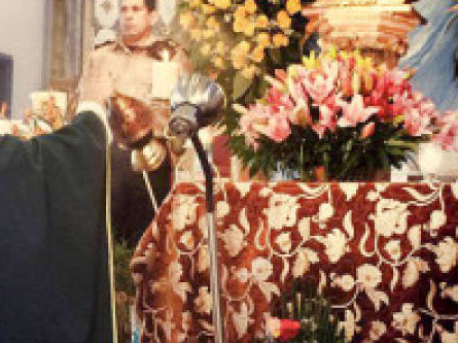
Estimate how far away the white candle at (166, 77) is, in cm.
318.8
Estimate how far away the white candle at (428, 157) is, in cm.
292.4
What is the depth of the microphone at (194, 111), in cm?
191.3
